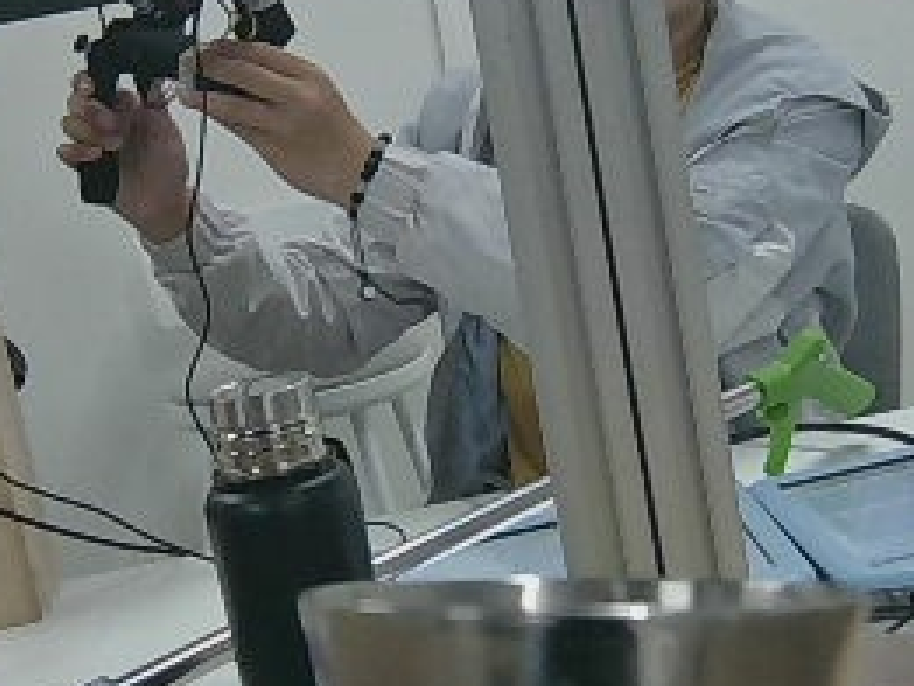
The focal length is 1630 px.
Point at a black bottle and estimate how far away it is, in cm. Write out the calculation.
Pixel: (288, 533)
Opposite edges: (221, 590), (368, 559)
Span in the image = √((368 − 221)² + (590 − 559)²) = 150 px
Actual span ≈ 6.7 cm
Distance = focal length × actual span ÷ span in the image = 1630 × 6.7 ÷ 150 = 72.8 cm
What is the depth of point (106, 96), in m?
1.136
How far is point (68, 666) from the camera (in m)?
1.075
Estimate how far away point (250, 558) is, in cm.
71.7
